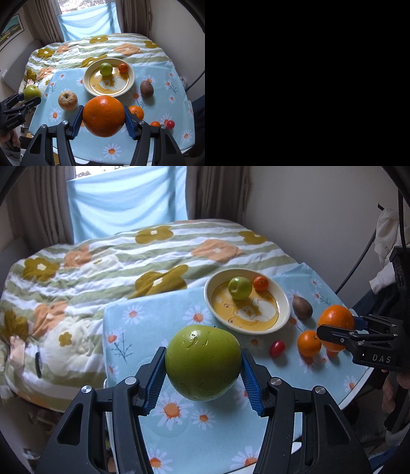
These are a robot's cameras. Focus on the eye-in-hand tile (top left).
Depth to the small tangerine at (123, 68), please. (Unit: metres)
Around 0.298 m

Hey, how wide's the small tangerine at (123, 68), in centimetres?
Around 4.1 cm

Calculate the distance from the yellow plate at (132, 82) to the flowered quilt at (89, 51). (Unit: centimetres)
Around 74.2 cm

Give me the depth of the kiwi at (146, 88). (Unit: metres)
Around 0.233 m

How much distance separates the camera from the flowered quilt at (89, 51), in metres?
Around 0.832 m

